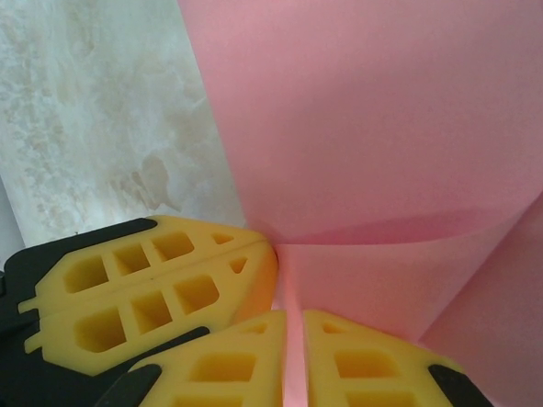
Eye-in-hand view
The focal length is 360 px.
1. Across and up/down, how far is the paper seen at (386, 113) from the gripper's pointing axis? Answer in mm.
right: 20 mm; up: 53 mm
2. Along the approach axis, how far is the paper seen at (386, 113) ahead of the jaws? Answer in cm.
roughly 1 cm
